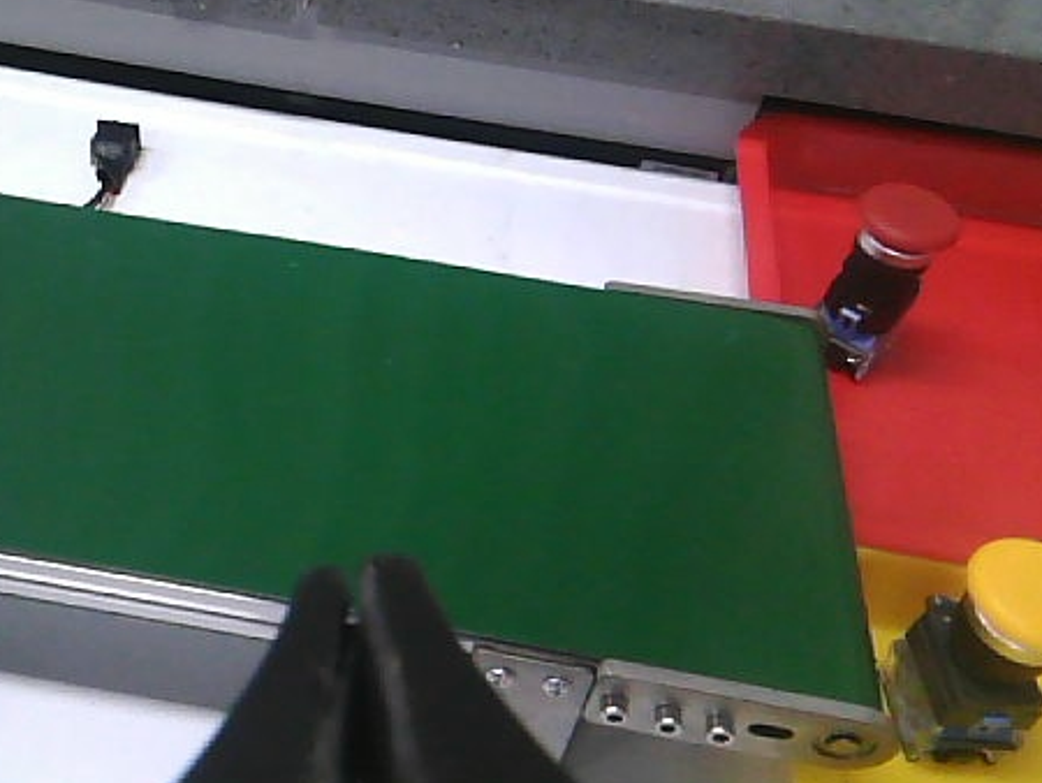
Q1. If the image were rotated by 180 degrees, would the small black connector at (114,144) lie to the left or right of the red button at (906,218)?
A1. right

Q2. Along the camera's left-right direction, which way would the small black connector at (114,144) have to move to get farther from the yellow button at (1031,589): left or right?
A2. left

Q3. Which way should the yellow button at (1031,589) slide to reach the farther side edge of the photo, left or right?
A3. left

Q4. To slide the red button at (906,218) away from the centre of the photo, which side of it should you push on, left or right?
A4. left

